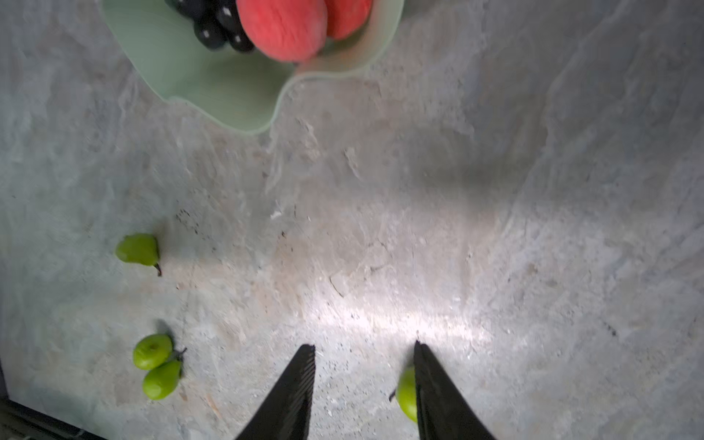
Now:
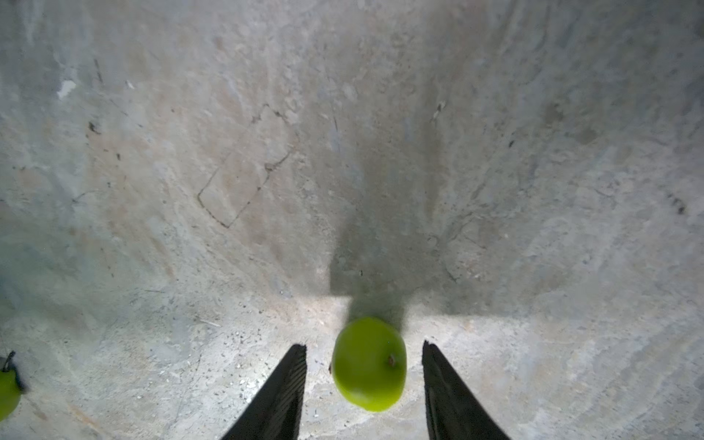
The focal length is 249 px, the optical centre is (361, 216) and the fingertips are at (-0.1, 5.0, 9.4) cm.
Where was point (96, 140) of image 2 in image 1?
[282, 240]
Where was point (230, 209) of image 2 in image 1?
[346, 287]
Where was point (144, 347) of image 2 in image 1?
[270, 361]
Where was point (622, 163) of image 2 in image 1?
[574, 301]
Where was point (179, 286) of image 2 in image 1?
[304, 325]
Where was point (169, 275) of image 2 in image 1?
[300, 318]
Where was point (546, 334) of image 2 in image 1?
[537, 400]
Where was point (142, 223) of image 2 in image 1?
[293, 285]
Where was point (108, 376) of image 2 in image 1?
[240, 376]
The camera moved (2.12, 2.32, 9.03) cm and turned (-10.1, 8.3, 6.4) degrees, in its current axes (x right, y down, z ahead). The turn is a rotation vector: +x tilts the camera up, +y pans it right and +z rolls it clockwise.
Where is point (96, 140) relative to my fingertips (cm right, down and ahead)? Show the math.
Same point in image 1: (282, 240)
Lens distortion: small
Corrected for the turn = (282, 240) rotated by (10.1, -8.3, -6.4) degrees = (241, 207)
Parallax in x = 241 − 96 = 145 px
Pixels from centre = 241 − 361 = -120 px
Depth = (focal length × move right − pixels from centre × move ahead) / parallax = (249 × 2.12 − (-120) × 9.03) / 145 = (527.88 − (-1083.6)) / 145 = 1611.48 / 145 = 11.1 cm
Right of the camera ≈ -12.0 cm
Down from the camera ≈ -3.2 cm
Offset = (right, down, depth) − fingertips = (-12.0, -3.2, 11.1) − (-0.1, 5.0, 9.4) = (-11.9, -8.2, 1.7) cm
Would closing now pinch that exact spot? no
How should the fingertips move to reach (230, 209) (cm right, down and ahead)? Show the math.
Same point in image 1: (346, 287)
Lens distortion: small
Corrected for the turn = (346, 287) rotated by (10.1, -8.3, -6.4) degrees = (316, 245)
Parallax in x = 316 − 230 = 86 px
Pixels from centre = 316 − 361 = -45 px
Depth = (focal length × move right − pixels from centre × move ahead) / parallax = (249 × 2.12 − (-45) × 9.03) / 86 = (527.88 − (-406.35)) / 86 = 934.23 / 86 = 10.9 cm
Right of the camera = (x − centre x) × depth / focal length = (230 − 361) × 10.9 / 249 = -5.7 cm
Down from the camera = (y − centre y) × depth / focal length = (209 − 216) × 10.9 / 249 = -0.3 cm
Offset = (right, down, depth) − fingertips = (-5.7, -0.3, 10.9) − (-0.1, 5.0, 9.4) = (-5.6, -5.3, 1.5) cm
Would closing now pinch that exact spot? no
